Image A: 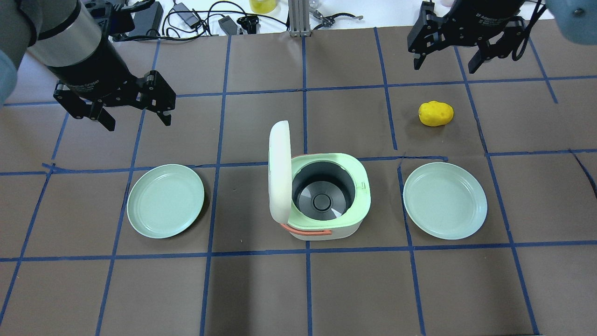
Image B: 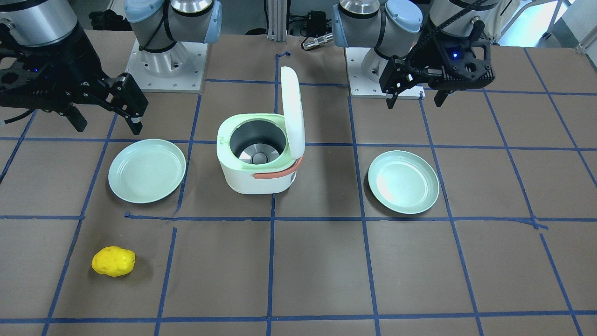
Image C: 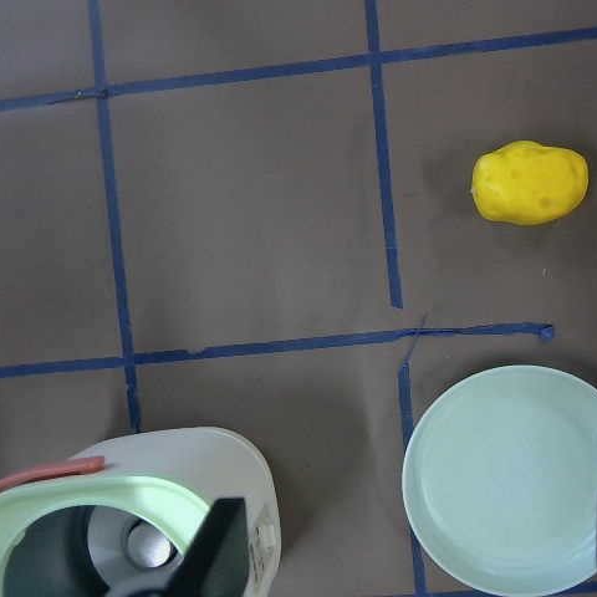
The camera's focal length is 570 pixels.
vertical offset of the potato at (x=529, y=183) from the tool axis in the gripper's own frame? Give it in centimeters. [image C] 11.9 up
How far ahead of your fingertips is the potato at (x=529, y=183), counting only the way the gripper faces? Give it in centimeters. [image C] 28.5
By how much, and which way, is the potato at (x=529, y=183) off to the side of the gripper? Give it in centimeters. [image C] 10.3 to the right
